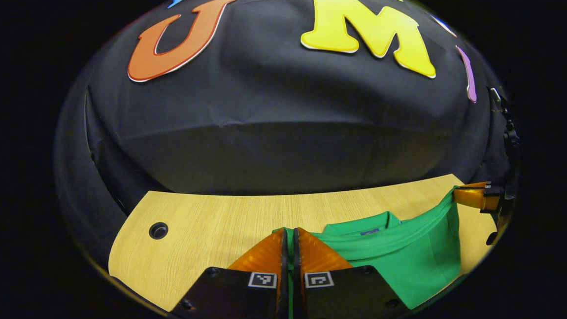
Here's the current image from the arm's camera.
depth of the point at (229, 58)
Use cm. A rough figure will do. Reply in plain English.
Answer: About 21 centimetres.
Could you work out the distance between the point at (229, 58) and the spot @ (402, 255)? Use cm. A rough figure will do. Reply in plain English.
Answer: Just about 47 centimetres.
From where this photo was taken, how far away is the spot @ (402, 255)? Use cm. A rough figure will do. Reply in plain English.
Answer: Roughly 15 centimetres.
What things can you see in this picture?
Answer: I can see a wood-topped table, a piece of fabric that looks like a garment, a dark backdrop with colourful letters, and gripper jaws with square markers.
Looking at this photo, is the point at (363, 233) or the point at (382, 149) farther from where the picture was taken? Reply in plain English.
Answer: The point at (382, 149) is further.
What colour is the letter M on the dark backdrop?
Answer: The letter M is yellow.
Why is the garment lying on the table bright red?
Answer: The garment on the table is actually green, not red.
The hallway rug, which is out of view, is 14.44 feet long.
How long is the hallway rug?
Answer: The hallway rug is 14.44 feet long.
